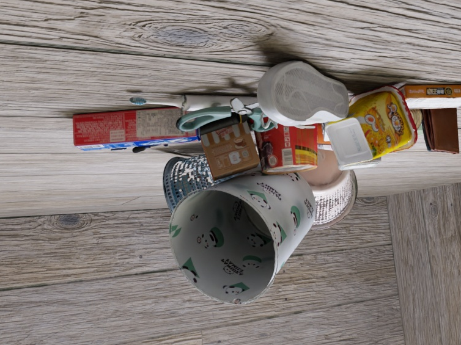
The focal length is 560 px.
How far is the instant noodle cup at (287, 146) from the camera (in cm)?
109.4
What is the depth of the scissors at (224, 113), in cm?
91.6
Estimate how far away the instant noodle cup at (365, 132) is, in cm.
94.1
